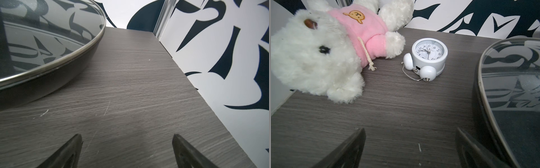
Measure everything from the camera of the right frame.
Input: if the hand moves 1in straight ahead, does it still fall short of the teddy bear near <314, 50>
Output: yes
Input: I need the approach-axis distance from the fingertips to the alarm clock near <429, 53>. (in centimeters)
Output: 15.2cm
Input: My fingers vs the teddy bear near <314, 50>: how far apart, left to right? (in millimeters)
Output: left by 127mm
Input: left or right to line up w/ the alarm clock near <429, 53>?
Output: right
